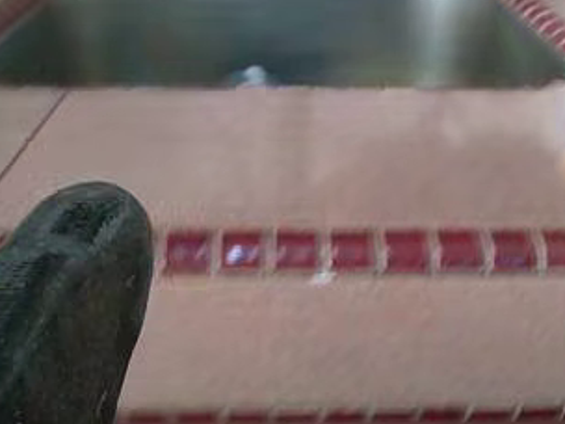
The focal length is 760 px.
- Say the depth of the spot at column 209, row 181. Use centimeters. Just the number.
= 31
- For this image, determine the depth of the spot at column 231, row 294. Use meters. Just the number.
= 0.27
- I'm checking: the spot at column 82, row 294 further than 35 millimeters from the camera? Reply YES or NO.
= YES
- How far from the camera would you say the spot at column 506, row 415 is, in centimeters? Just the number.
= 30
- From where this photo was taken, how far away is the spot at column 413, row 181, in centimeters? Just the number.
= 31
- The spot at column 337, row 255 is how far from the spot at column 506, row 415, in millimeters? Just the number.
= 105
